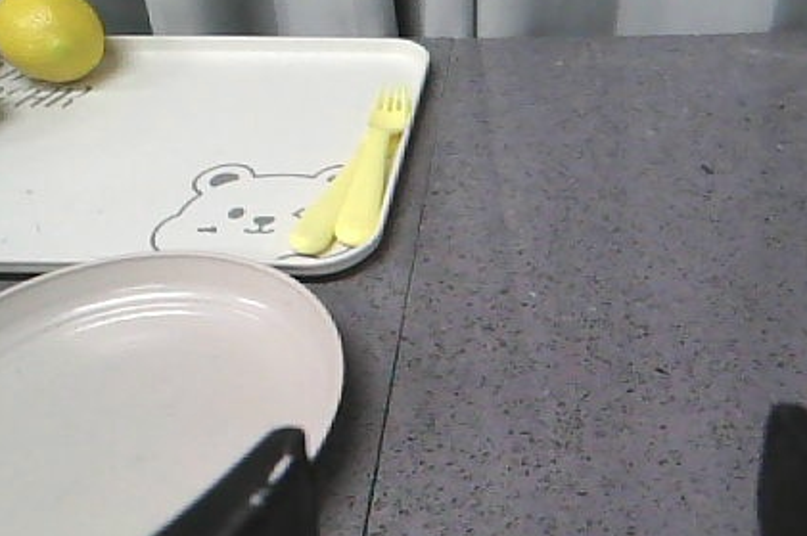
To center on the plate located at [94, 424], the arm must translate left.
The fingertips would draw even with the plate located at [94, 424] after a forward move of 258 millimetres.
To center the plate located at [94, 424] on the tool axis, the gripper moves 194 millimetres to the left and 154 millimetres down.
